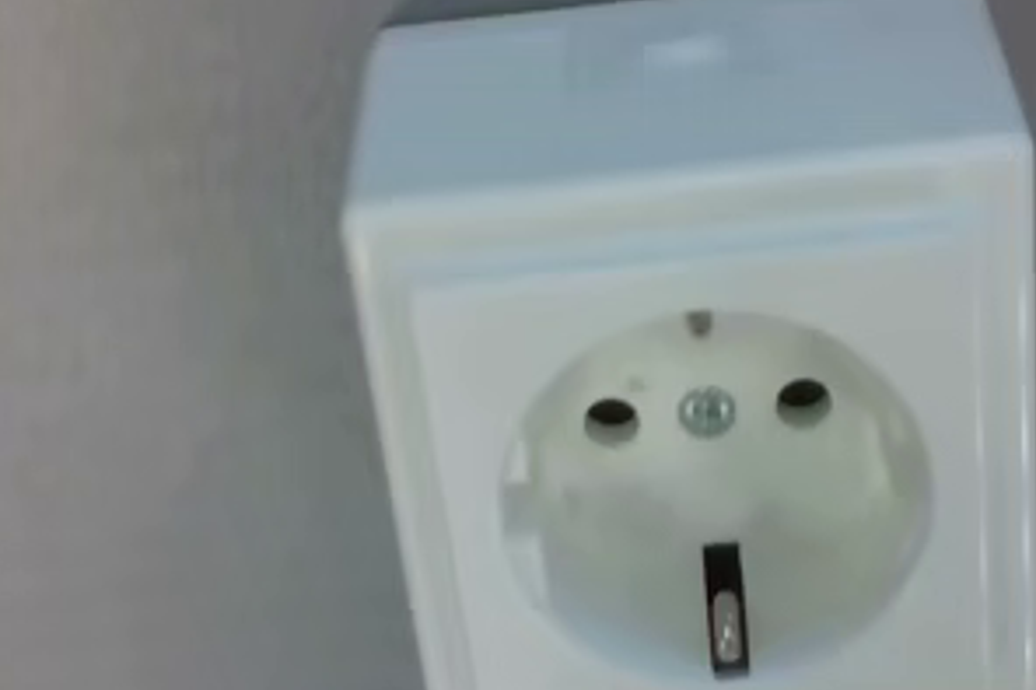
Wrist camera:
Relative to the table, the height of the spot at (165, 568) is 0.0 cm.
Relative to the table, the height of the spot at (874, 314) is 4.9 cm.
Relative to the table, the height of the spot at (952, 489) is 5.0 cm.
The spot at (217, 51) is 0.0 cm above the table.
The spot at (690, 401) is 3.3 cm above the table.
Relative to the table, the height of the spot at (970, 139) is 4.4 cm.
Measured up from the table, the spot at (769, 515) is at 3.5 cm.
